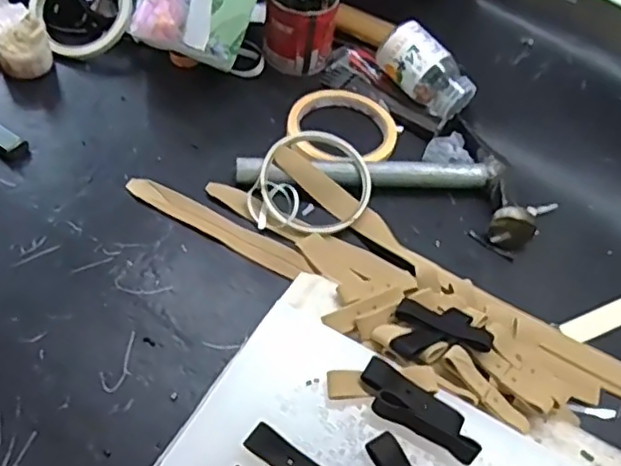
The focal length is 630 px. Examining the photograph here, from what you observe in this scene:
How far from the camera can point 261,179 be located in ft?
1.59

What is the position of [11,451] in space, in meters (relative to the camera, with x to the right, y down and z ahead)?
(-0.170, 0.125, 0.358)

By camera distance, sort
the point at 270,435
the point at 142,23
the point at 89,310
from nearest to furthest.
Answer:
the point at 270,435, the point at 89,310, the point at 142,23

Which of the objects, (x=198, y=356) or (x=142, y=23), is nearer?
(x=198, y=356)

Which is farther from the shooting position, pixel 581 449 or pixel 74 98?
pixel 74 98

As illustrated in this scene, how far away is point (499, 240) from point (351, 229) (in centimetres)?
12.0

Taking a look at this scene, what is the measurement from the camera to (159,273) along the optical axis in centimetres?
44.6

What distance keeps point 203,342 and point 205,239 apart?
8.6cm

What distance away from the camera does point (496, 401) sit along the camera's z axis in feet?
1.22

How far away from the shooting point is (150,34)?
0.52 metres

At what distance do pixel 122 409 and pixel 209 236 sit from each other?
142 millimetres

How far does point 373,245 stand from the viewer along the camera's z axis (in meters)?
0.48

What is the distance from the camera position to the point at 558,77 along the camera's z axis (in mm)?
562

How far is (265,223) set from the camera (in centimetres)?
48.1

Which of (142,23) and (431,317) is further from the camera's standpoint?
(142,23)

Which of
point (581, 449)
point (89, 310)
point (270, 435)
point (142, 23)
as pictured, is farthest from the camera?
point (142, 23)

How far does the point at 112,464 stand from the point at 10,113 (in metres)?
0.32

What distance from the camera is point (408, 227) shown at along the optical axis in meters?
0.50

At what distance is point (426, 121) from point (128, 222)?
275mm

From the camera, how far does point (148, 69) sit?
1.917ft

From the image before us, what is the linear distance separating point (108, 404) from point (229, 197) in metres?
0.18

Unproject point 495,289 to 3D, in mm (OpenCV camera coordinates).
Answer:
(139, 43, 476)

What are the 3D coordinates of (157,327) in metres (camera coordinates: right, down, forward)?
(-0.102, 0.063, 0.419)
